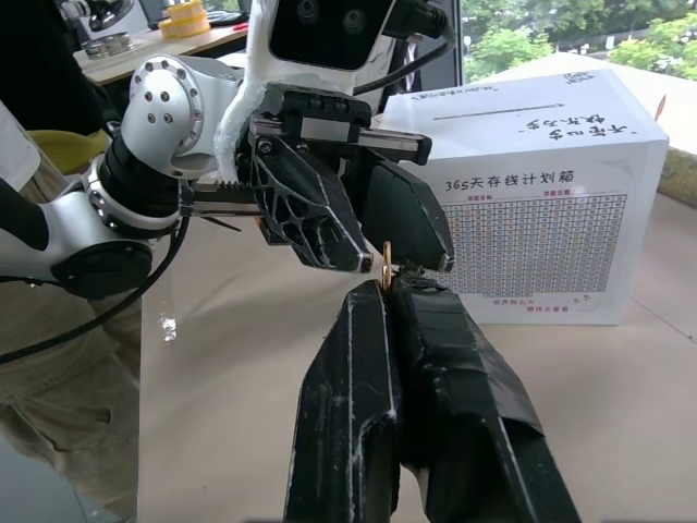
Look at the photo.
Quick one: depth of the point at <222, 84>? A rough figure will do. 9 inches.
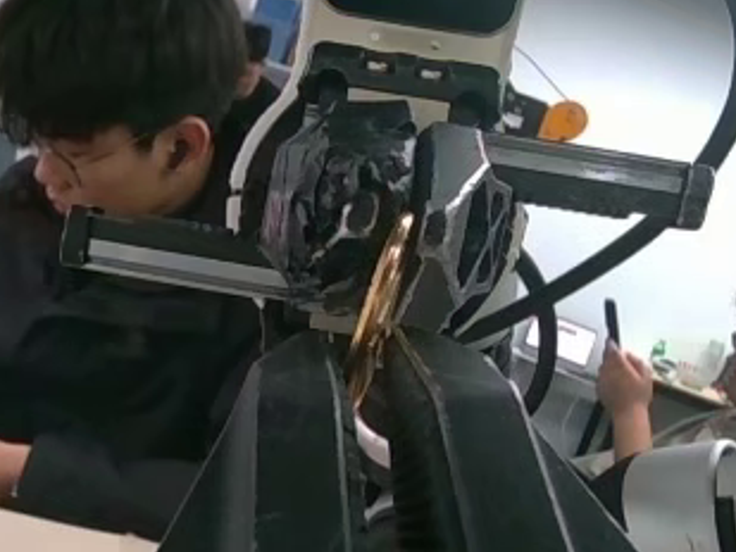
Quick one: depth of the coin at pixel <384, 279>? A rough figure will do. 4 inches.
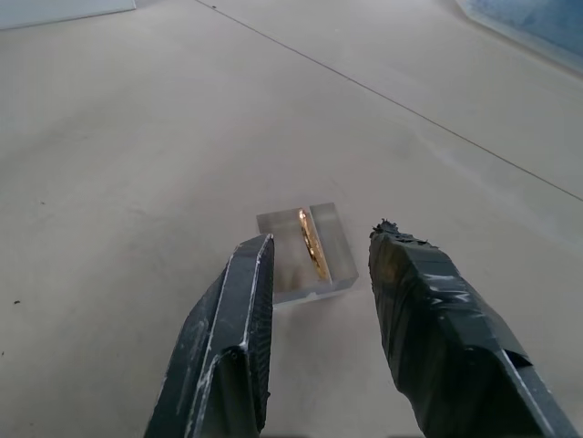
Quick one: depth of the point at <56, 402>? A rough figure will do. 4 inches.
